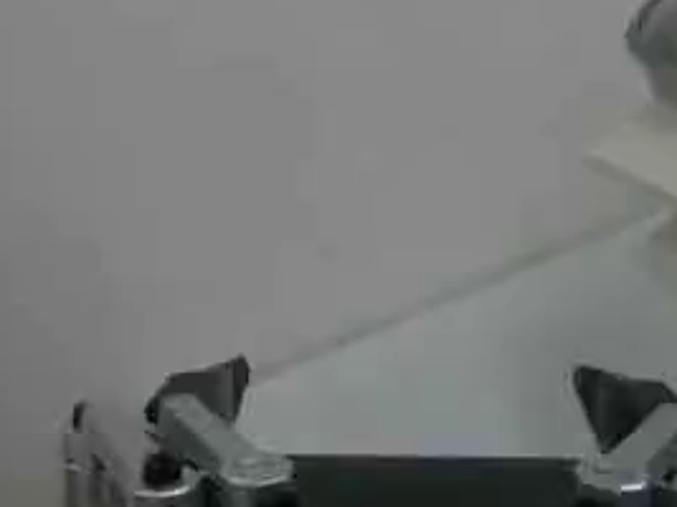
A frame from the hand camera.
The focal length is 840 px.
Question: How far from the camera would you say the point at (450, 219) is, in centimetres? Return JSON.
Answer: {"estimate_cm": 69.4}

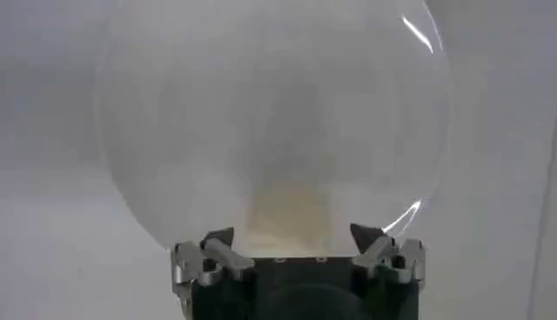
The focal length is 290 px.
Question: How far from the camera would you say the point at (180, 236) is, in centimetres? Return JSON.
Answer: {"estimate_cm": 24.4}

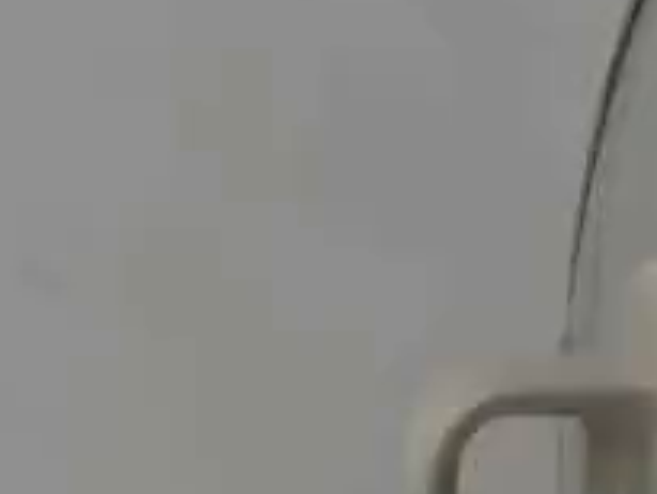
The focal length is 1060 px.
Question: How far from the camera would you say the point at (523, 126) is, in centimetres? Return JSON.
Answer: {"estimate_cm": 45.0}

